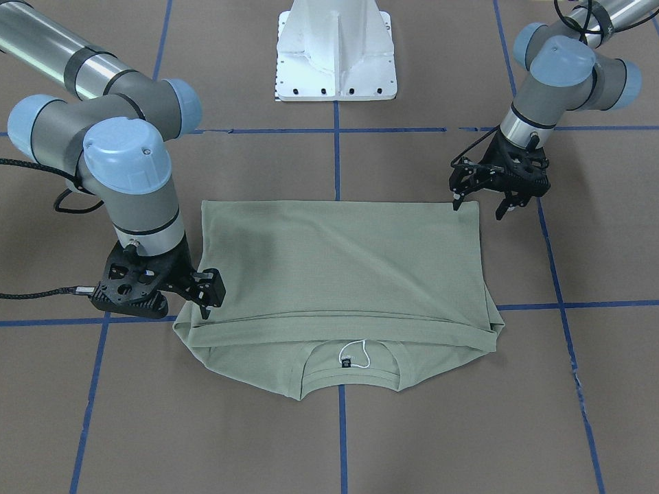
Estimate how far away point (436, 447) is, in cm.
74.8
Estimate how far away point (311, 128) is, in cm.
100.4
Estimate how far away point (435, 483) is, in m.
0.727
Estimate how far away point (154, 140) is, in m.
0.484
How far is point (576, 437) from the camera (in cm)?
76.0
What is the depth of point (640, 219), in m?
0.942
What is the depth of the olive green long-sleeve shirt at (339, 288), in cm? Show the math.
Edge pixels: (339, 201), (339, 376)
True span: about 32.7 cm
Span in pixels = 376 - 201 = 175 px
Focal length: about 470 px
Distance = focal length * true span / span in pixels = 470 * 32.7 / 175 = 87.8 cm
